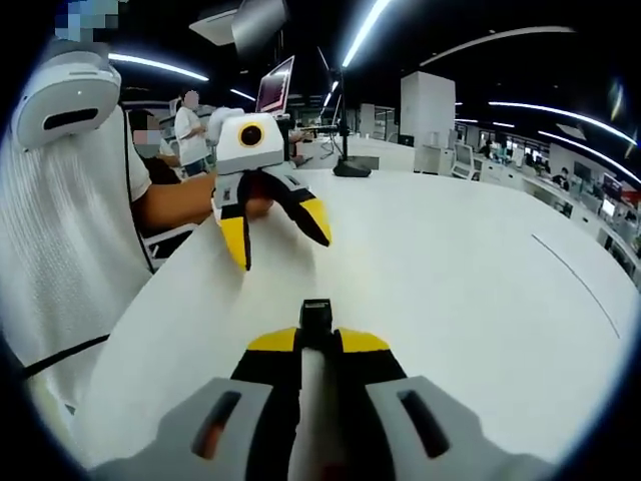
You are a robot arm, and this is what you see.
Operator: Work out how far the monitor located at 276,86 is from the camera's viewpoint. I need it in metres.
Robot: 0.673 metres
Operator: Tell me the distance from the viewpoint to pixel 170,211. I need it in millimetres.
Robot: 320 millimetres
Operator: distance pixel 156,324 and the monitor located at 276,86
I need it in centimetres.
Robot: 87.4 centimetres
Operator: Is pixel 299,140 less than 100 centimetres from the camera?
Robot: Nope
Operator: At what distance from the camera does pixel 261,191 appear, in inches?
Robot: 9.9 inches
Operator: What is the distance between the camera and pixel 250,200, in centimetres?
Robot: 25.3 centimetres
